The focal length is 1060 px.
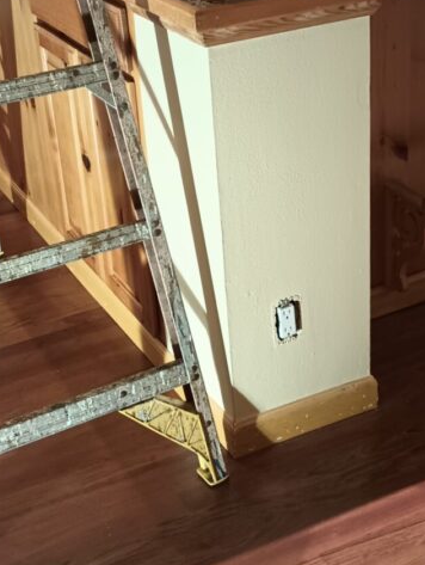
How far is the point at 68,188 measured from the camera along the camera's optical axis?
2609 millimetres

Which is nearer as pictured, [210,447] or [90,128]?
[210,447]

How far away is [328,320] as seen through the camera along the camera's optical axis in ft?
6.70

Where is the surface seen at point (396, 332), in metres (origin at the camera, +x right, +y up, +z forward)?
(0.42, -0.11, 2.40)

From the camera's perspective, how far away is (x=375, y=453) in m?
2.02

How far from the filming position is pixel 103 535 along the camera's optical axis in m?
1.88

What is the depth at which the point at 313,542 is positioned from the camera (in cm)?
182

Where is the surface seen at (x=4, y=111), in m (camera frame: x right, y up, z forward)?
(-0.60, 0.49, 3.02)

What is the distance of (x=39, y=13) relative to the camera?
237 centimetres

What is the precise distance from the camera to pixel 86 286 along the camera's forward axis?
268cm

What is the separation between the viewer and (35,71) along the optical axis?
2.59 m

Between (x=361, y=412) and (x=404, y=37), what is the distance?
0.78m

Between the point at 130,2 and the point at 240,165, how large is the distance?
0.35 meters

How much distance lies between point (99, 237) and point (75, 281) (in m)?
0.96

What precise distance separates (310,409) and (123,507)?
414mm

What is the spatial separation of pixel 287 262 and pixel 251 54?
0.40m

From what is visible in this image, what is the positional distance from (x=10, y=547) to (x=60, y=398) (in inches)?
17.6

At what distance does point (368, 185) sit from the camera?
196cm

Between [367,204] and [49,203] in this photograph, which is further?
[49,203]

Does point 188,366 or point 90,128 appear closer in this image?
point 188,366

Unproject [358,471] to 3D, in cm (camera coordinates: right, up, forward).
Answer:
(27, -35, 198)

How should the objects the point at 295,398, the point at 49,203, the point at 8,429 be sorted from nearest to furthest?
the point at 8,429, the point at 295,398, the point at 49,203

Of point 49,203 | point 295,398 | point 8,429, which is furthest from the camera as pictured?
point 49,203
